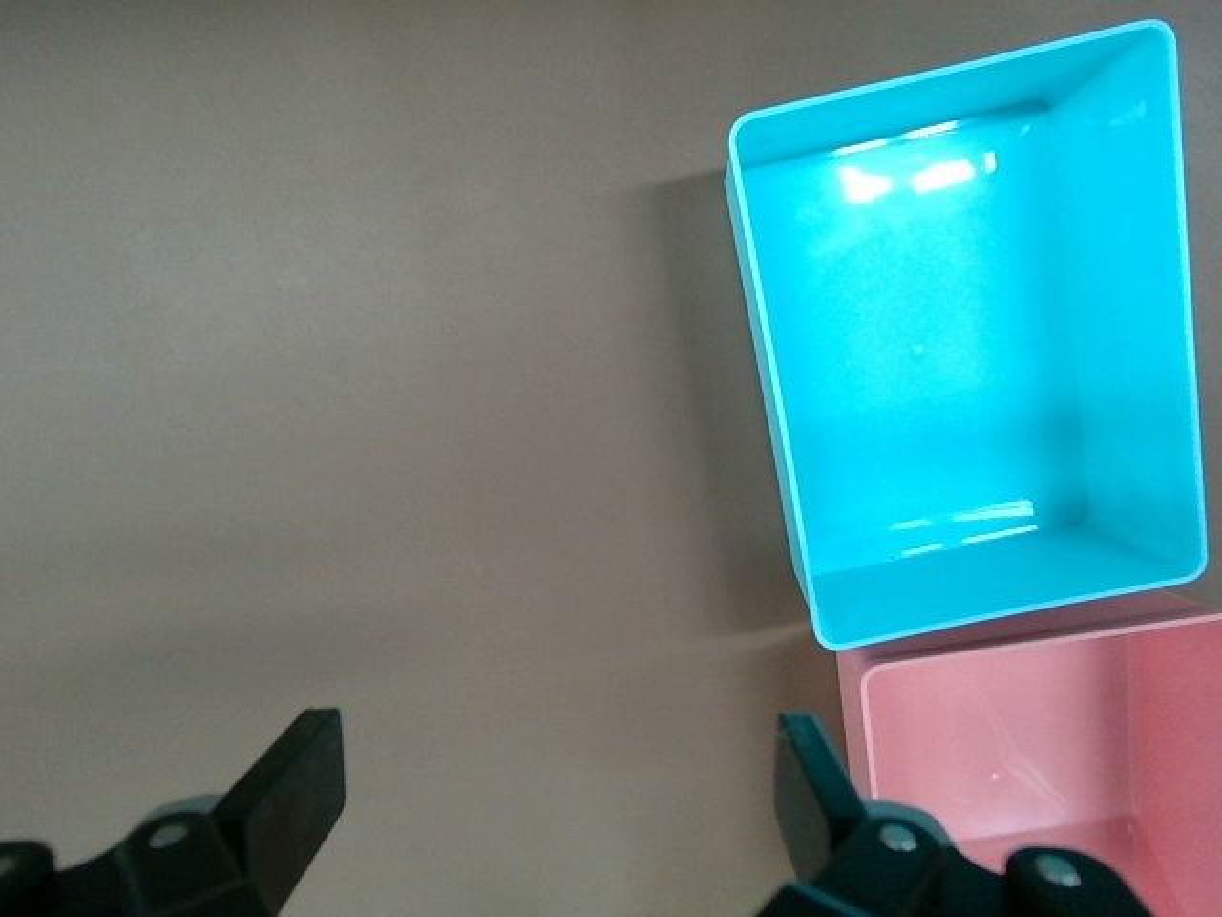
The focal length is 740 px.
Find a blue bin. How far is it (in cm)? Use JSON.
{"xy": [961, 237], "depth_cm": 50.4}
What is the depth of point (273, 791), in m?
0.119
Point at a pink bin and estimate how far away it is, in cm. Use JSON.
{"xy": [1062, 726], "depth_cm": 56.9}
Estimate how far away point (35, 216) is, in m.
0.506
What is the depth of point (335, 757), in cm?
14.5
